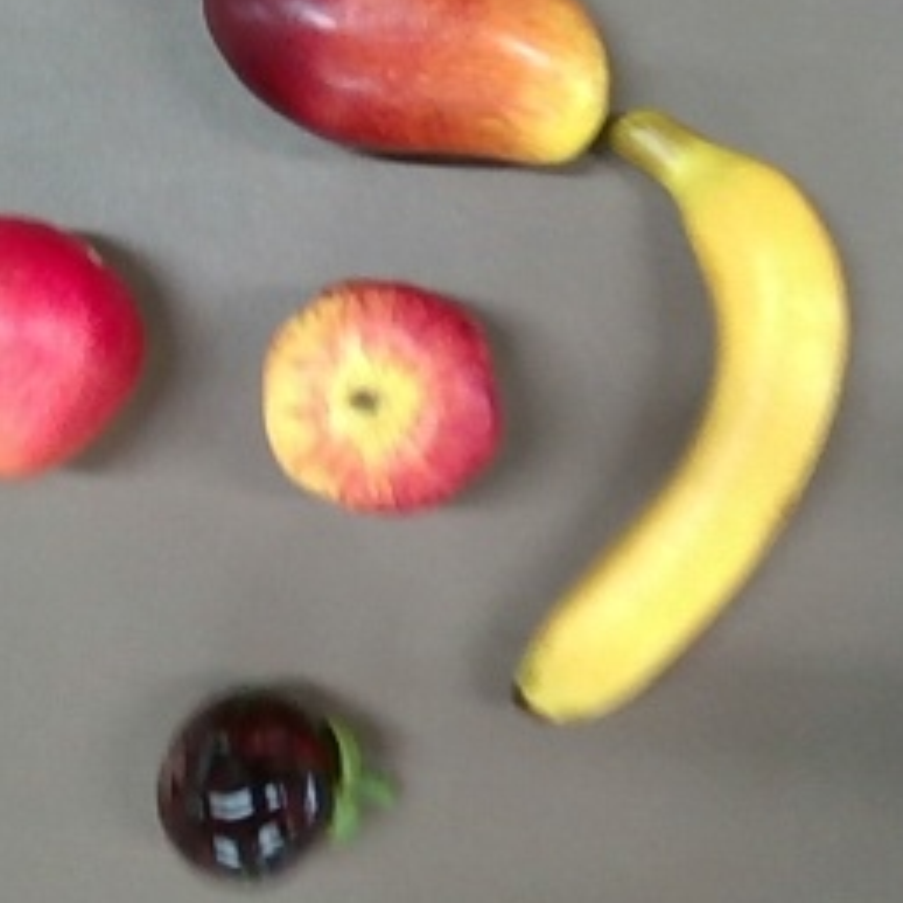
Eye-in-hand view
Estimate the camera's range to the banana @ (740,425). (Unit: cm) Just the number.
40.2
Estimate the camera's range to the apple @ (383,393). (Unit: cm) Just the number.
38.1
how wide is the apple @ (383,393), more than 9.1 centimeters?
No
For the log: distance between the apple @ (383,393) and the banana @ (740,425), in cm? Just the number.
10.7
